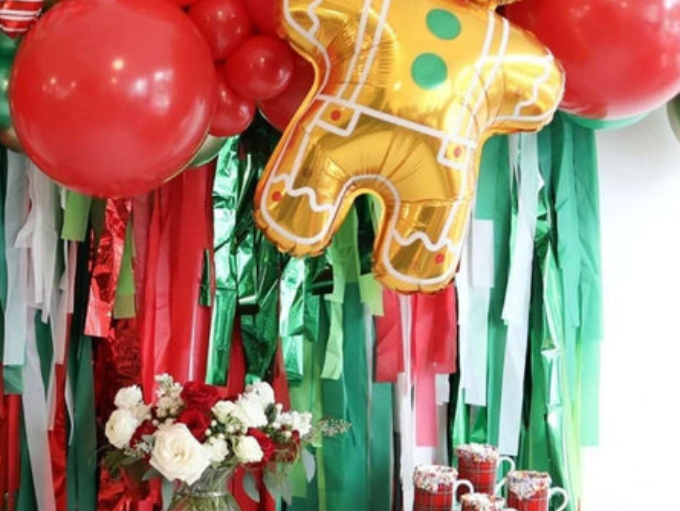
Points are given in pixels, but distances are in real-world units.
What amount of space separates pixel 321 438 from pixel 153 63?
2.94ft

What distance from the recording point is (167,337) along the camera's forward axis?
91.6 inches

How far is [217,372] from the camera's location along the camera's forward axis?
2.35m

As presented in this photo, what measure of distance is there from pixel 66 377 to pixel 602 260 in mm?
1099

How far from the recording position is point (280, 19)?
1.90 m

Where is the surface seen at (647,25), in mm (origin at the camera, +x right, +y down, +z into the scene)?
(458, -347, 1986)

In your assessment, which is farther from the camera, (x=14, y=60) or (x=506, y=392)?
(x=506, y=392)

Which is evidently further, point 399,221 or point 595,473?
point 595,473

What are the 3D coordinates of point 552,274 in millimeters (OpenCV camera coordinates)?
(403, 38, 2492)

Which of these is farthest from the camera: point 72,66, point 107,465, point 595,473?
point 595,473

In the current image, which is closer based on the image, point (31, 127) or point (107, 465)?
point (31, 127)

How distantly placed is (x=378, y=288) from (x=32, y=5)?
883mm

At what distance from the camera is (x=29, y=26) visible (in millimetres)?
1884

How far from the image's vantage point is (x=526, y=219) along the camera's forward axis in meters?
2.47

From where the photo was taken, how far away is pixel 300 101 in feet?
6.83

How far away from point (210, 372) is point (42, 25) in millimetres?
775

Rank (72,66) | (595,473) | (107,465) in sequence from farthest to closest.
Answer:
(595,473) > (107,465) > (72,66)

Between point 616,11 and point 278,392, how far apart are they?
920 millimetres

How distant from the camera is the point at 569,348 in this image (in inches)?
99.3

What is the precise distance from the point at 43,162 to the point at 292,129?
381 millimetres

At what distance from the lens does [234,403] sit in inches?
84.8

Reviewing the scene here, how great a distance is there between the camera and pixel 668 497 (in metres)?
2.67

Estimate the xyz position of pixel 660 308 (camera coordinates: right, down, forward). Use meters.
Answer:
(0.64, 0.11, 2.65)
